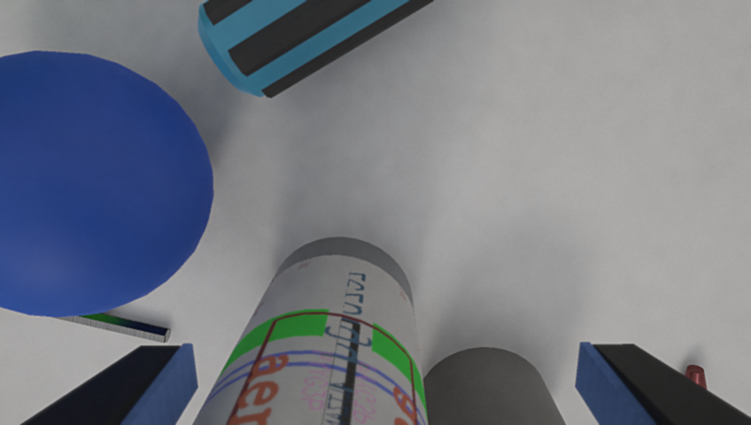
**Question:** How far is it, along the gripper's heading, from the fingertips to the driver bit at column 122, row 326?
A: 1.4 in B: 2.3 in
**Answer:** B: 2.3 in

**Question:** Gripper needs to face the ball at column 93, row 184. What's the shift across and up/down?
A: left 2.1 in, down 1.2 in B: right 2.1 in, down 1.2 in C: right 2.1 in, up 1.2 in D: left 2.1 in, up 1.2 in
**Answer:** D: left 2.1 in, up 1.2 in

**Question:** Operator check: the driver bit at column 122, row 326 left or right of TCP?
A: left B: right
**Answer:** A: left

